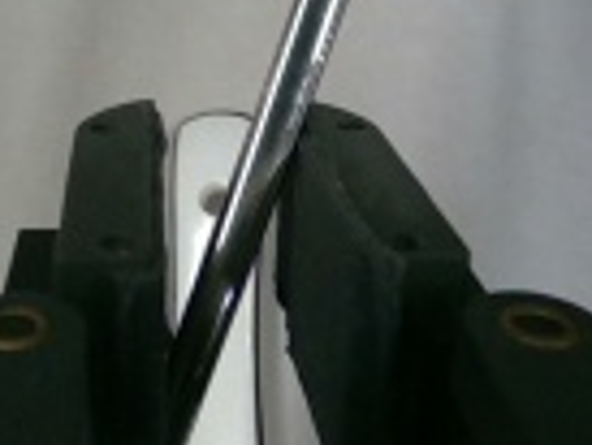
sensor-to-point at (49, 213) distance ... 17.5 cm
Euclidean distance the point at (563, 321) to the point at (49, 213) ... 11.9 cm
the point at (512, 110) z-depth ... 18.3 cm
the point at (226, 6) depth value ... 18.6 cm
